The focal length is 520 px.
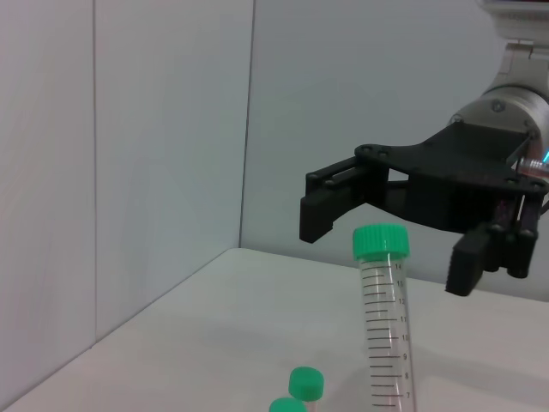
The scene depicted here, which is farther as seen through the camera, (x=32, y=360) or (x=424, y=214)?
(x=32, y=360)

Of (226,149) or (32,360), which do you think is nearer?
(32,360)

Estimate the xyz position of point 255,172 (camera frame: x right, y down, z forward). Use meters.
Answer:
(-0.023, -0.060, 0.857)

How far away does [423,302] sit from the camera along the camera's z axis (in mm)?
729

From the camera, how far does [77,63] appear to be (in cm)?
45.1

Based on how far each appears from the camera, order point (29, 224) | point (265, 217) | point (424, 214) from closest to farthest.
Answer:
point (424, 214) < point (29, 224) < point (265, 217)

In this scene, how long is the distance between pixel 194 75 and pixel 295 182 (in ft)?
0.88

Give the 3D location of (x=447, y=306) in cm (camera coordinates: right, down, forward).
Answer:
(24.3, 13.5, 71.9)

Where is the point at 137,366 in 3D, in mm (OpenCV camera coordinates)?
(-129, 155, 518)

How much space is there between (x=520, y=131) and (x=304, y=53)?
51.7 cm

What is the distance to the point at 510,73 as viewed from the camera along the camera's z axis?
13.37 inches

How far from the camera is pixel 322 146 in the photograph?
814 mm

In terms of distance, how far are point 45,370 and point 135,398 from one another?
0.09 metres

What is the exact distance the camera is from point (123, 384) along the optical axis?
0.48 meters

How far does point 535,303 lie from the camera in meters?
0.76

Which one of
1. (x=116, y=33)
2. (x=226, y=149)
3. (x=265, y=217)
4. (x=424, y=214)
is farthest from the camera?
(x=265, y=217)

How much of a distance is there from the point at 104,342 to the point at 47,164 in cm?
21.3

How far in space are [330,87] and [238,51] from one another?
0.15 metres

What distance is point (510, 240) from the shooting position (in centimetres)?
23.8

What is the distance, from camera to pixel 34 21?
39.8 centimetres

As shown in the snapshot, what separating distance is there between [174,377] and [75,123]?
0.25m

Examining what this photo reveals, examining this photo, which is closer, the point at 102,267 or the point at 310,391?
the point at 310,391

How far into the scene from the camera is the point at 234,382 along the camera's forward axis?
50.4 centimetres
